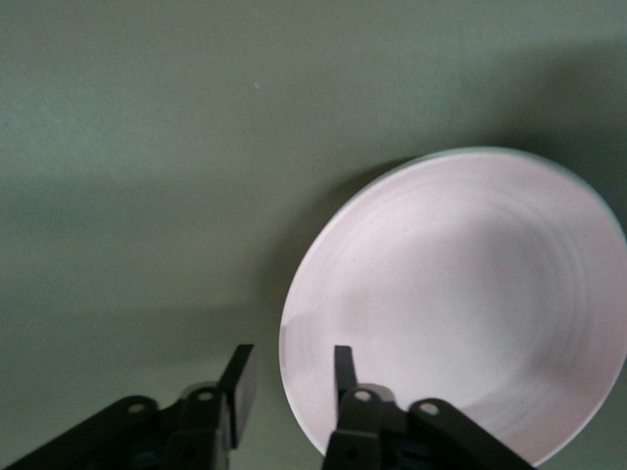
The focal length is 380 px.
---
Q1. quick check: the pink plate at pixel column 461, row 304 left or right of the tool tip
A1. Right.

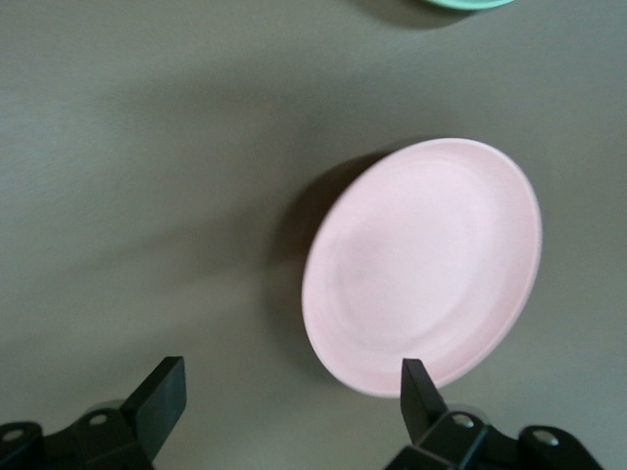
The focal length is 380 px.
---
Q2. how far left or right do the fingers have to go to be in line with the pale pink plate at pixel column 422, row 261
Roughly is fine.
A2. Right 9 cm.

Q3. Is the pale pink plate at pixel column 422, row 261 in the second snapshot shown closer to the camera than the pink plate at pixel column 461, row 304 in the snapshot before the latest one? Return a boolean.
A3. False

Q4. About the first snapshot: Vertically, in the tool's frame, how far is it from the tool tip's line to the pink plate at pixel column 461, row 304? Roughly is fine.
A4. Up 2 cm.

